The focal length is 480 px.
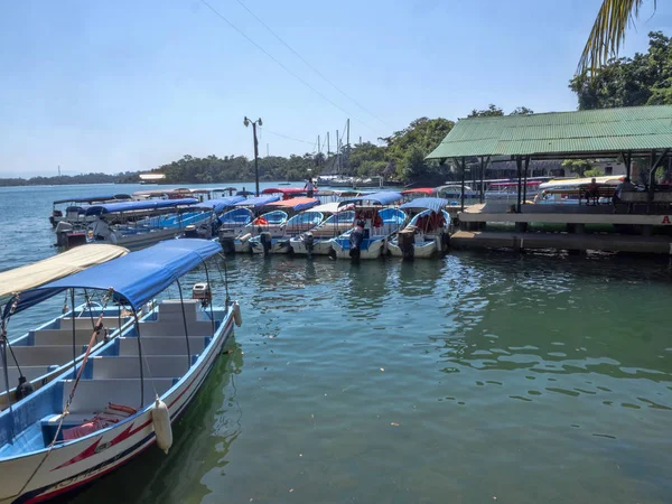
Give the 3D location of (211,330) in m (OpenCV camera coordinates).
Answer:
(-2.76, 1.74, 10.58)

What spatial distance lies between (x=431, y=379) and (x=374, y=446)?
2648 mm

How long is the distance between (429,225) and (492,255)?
3.98 m

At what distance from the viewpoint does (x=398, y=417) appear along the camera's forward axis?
793cm

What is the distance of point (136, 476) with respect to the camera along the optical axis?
6.58 metres

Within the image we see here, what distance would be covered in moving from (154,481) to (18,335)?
29.2 feet

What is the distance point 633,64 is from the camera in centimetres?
4653

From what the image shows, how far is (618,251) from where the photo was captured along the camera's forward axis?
66.7 ft

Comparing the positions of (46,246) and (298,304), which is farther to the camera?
(46,246)

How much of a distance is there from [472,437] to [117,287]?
18.4 ft

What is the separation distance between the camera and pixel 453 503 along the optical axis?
589cm

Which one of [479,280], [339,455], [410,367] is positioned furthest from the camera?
[479,280]

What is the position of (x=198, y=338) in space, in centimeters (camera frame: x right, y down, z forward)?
(-277, 176, 969)

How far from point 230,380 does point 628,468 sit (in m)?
6.90

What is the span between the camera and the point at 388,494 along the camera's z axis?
6.07m

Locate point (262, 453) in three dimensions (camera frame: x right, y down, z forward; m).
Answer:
(-1.08, 2.95, 7.04)

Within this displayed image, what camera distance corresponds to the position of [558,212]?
2180cm

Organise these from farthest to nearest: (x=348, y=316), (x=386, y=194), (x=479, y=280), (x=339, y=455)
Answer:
(x=386, y=194), (x=479, y=280), (x=348, y=316), (x=339, y=455)

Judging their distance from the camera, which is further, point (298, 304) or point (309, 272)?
point (309, 272)

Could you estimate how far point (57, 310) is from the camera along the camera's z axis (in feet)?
50.8

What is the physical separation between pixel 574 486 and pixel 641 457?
1.35m

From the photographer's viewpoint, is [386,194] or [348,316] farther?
[386,194]

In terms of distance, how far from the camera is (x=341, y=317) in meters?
13.6
